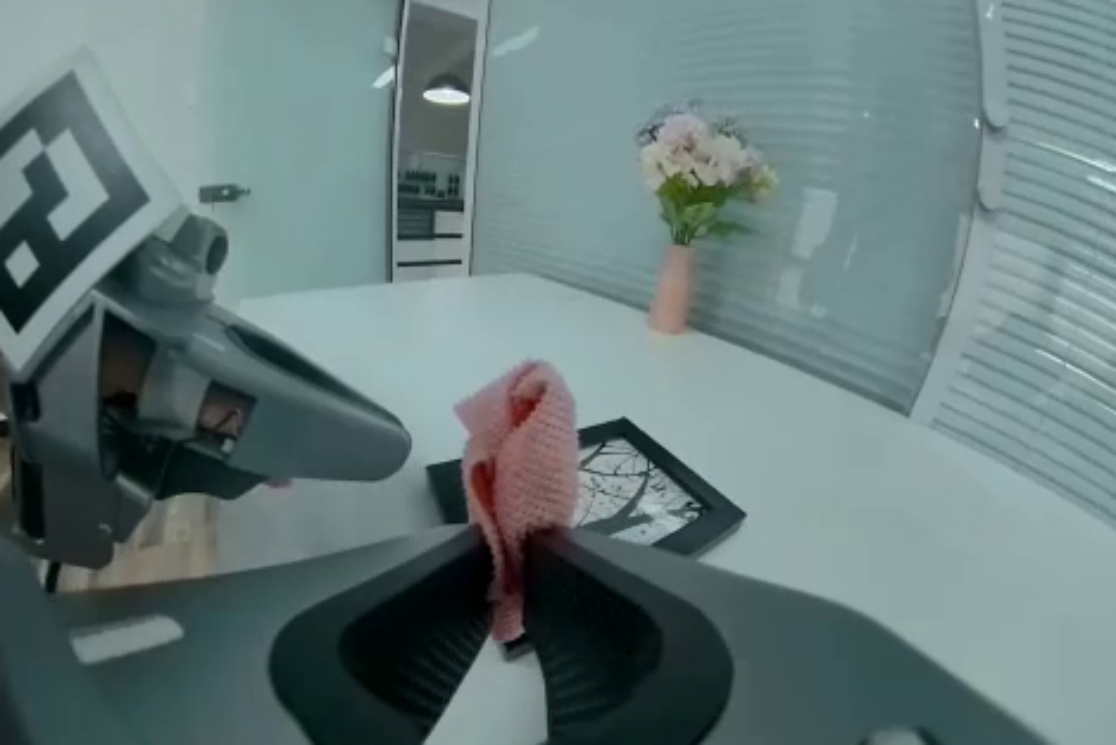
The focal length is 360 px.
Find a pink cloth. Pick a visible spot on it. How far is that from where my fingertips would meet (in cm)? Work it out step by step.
Where the fingertips would meet: pixel (491, 515), depth: about 10.7 cm
Pink cloth: pixel (527, 460), depth: about 10.3 cm
Ahead = object depth - fingertip depth = 10.3 - 10.7 = -0.4 cm
Right of the fingertips: about 1.1 cm
Down from the fingertips: about -1.9 cm
Total distance = sqrt(ahead^2 + right^2 + down^2) = sqrt((-0.4)^2 + 1.1^2 + (-1.9)^2) = 2.2 cm
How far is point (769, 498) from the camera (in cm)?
19.8
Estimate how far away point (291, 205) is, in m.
1.445
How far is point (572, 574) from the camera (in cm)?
7.8
